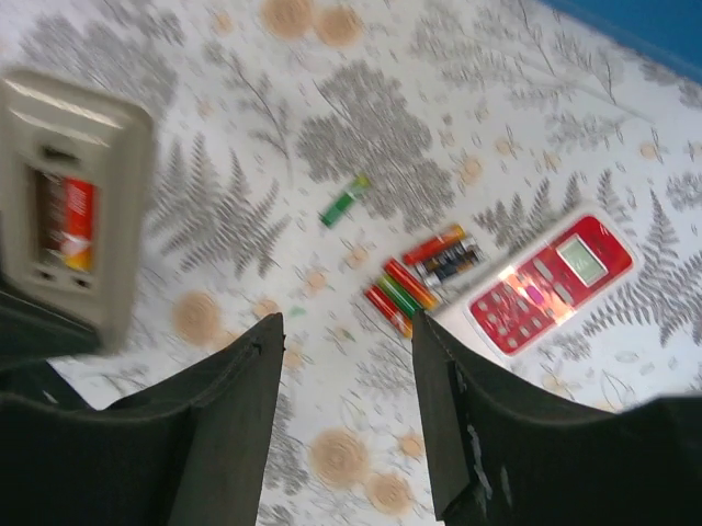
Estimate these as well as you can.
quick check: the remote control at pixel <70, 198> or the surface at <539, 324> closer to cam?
remote control at pixel <70, 198>
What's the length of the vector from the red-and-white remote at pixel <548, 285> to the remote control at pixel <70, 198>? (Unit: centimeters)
24.9
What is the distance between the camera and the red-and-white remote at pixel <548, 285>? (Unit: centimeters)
26.3
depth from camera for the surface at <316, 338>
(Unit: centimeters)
30.7
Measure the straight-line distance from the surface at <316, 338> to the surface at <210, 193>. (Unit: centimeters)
13.5
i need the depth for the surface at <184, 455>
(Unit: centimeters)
6.1
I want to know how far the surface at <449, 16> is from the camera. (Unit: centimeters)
29.4
